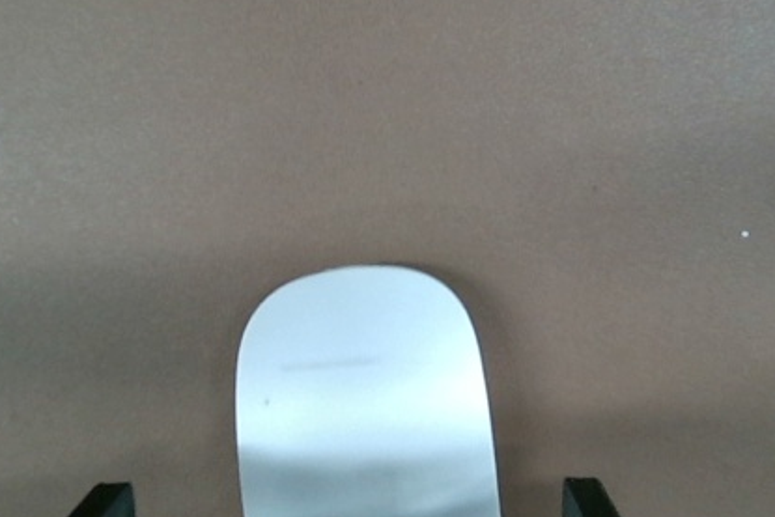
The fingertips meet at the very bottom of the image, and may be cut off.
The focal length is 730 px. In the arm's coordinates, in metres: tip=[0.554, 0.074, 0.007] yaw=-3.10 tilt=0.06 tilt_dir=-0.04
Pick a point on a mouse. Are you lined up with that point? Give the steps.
Mouse: at (363, 420)
Going straight down, the gripper lands at: (353, 492)
Error right in the image ≈ 0.003 m
Error up in the image ≈ 0.017 m
Image right, in the arm's axes = (cos(yaw), sin(yaw)) = (cos(-3.10), sin(-3.10)) = (-0.999, -0.042)
Image up, in the arm's axes = (-sin(yaw), cos(yaw)) = (0.042, -0.999)
Move = error right · image right + error up · image up = 0.003 · (-0.999, -0.042) + 0.017 · (0.042, -0.999) = (-0.002, -0.017) m
Goal = tip + move = (0.554, 0.074) + (-0.002, -0.017) = (0.552, 0.057) m
Length of the move = √((-0.002)² + (-0.017)²) = 0.017 m
Lined up (within 0.02 m)? 0.017 < 0.02, so yes
